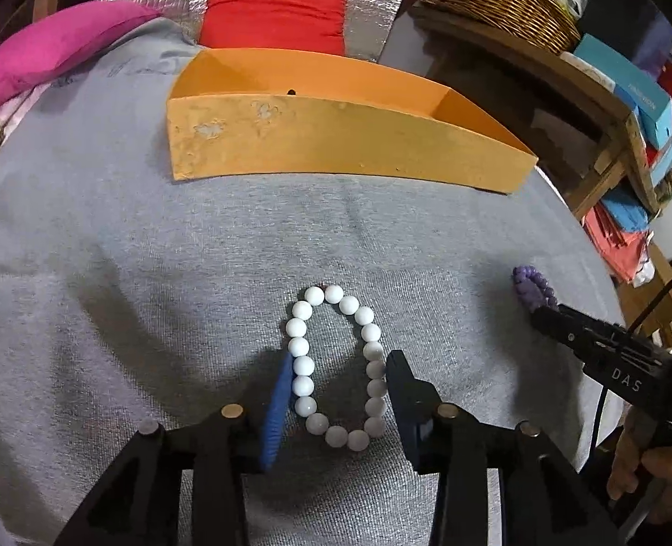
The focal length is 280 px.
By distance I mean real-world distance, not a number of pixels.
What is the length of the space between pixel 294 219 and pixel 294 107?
7.3 cm

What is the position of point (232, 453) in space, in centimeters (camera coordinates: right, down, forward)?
(-2.7, 4.7, 5.9)

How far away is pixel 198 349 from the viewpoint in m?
0.115

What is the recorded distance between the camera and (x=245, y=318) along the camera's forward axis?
0.425 ft

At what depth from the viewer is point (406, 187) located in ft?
0.748

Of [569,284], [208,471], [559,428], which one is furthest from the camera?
[569,284]

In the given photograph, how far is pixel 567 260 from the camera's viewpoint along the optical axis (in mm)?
265

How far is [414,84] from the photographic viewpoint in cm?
33.8

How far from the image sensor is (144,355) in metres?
0.105

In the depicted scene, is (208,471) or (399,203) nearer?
(208,471)

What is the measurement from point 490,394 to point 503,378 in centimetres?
1.7

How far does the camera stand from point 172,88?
135 millimetres

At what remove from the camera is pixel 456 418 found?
0.231 ft

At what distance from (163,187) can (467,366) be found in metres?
0.230

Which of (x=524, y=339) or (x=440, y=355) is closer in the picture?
(x=440, y=355)

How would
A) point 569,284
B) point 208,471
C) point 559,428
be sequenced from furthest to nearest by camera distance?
point 569,284 > point 559,428 > point 208,471

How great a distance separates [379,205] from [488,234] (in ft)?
0.355

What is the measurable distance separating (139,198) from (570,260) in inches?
17.57

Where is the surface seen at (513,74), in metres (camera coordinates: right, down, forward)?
(0.608, -0.695, 0.651)

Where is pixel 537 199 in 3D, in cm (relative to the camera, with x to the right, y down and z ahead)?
(30.0, -11.3, 33.5)

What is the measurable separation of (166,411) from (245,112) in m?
0.167

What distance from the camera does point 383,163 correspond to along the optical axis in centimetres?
21.5

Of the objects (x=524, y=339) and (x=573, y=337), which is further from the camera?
(x=524, y=339)
